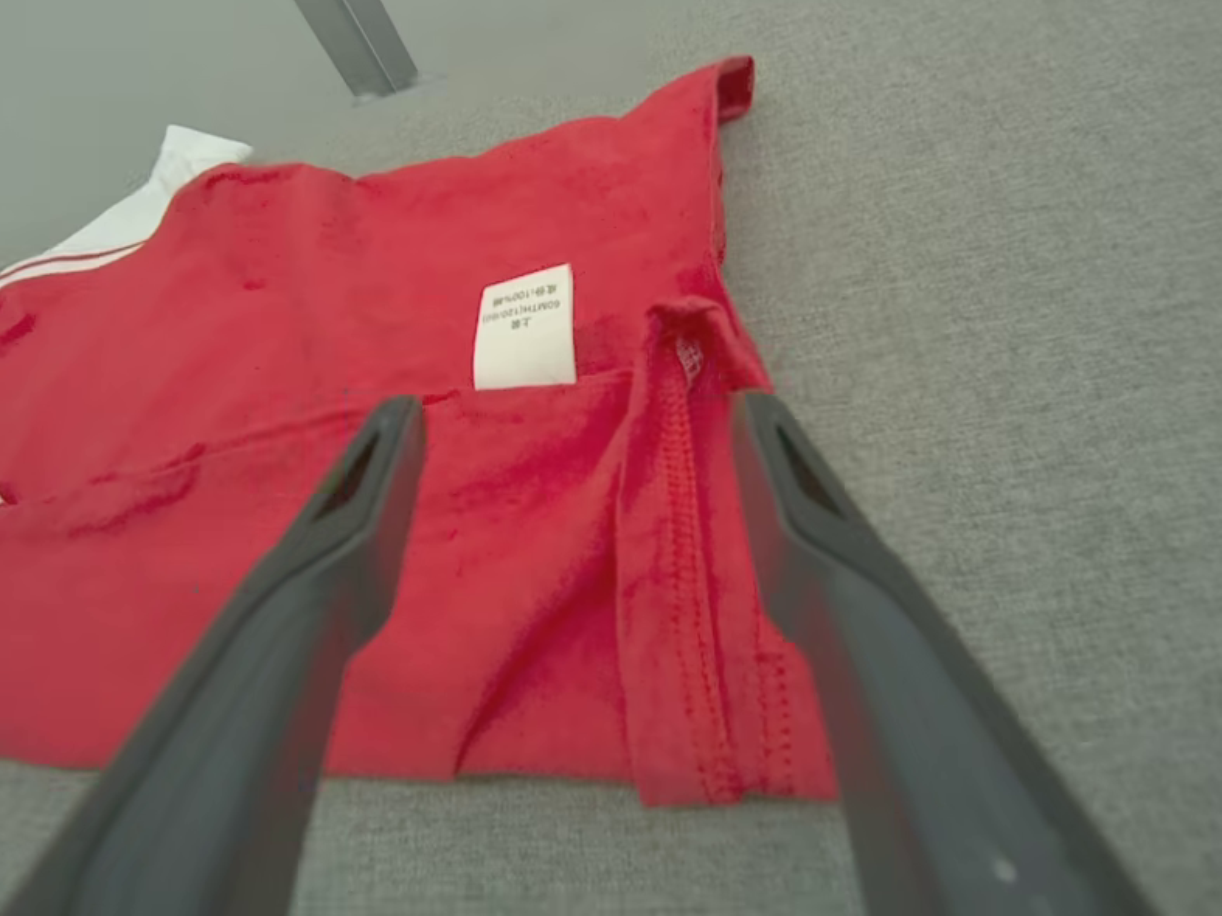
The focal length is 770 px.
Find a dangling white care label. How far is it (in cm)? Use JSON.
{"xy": [522, 354], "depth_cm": 19.6}
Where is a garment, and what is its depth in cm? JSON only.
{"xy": [115, 424], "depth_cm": 27.4}
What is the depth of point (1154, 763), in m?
0.12
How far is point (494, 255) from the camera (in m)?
0.26
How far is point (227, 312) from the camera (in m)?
0.30
